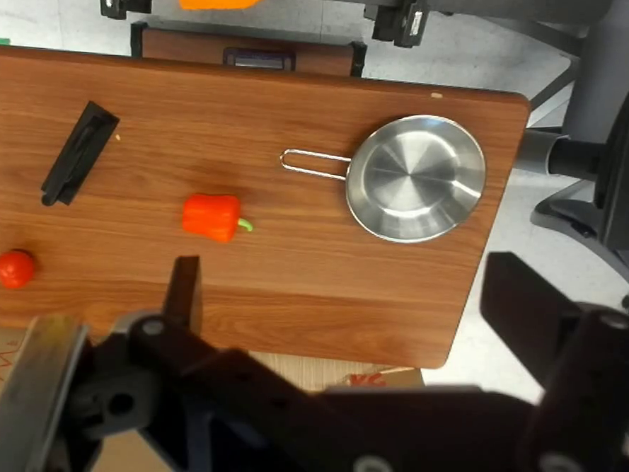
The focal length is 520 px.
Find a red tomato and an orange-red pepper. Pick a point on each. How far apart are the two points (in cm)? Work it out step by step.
Red tomato: pixel (13, 264), depth ≈ 57.9 cm
Orange-red pepper: pixel (211, 219), depth ≈ 52.8 cm
Offset in the image plane ≈ 23.0 cm
Depth offset = 57.9 − 52.8 = 5.1 cm
Distance = √(offset in the image plane² + depth offset²) = √(23.0² + 5.1²) = 23.6 cm
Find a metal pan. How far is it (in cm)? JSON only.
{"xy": [416, 172], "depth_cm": 52.8}
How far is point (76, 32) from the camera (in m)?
1.203
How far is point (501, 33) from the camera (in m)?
1.167
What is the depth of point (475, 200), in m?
0.520
